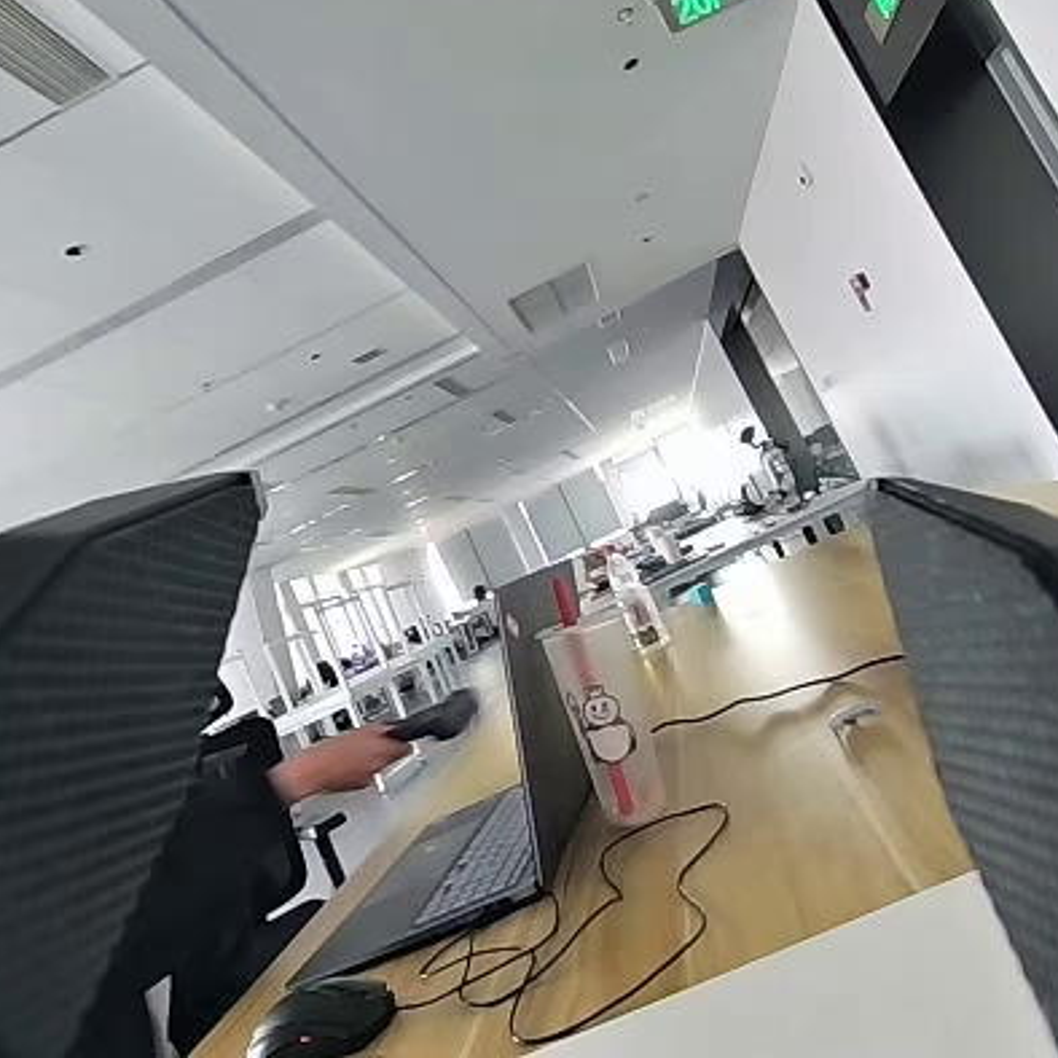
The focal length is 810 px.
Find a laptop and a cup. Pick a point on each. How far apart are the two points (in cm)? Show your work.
Laptop: pixel (487, 857), depth ≈ 74.6 cm
Cup: pixel (600, 675), depth ≈ 70.8 cm
Difference across the image ≈ 20.5 cm
Depth difference = 74.6 − 70.8 = 3.8 cm
Total distance = √(difference across the image² + depth difference²) = √(20.5² + 3.8²) = 20.8 cm
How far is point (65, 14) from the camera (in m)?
1.879
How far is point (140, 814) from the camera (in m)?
0.072
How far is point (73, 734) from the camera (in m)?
0.065
